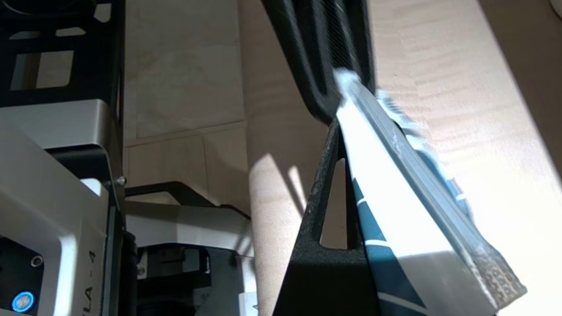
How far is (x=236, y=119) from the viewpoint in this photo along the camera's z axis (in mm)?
1175

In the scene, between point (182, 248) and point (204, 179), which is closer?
point (182, 248)

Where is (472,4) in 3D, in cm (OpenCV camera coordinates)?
(17.0, -13.7, 34.8)

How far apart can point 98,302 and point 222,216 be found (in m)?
0.42

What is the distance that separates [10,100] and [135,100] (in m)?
0.83

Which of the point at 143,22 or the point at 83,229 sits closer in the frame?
the point at 83,229

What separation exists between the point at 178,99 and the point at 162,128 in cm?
10.1

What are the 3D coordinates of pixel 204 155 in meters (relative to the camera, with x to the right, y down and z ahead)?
(-0.194, -0.007, 1.124)

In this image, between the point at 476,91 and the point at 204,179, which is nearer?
the point at 476,91

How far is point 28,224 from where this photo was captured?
0.30 metres

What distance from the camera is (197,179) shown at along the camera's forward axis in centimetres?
109.3

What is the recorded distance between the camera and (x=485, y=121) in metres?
0.29

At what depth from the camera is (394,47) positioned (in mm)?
329

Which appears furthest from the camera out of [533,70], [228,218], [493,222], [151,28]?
[151,28]

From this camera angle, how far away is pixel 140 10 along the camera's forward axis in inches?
56.64

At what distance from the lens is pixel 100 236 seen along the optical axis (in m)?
0.38

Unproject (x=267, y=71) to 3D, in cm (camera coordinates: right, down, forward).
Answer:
(-0.9, -6.8, 32.8)

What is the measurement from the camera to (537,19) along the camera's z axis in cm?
33.4

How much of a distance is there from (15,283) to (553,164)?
0.43 metres

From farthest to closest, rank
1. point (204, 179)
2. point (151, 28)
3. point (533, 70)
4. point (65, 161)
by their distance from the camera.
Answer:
1. point (151, 28)
2. point (204, 179)
3. point (65, 161)
4. point (533, 70)

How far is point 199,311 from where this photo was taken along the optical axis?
778mm

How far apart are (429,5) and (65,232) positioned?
0.35 meters

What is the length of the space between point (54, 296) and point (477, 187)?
1.003ft
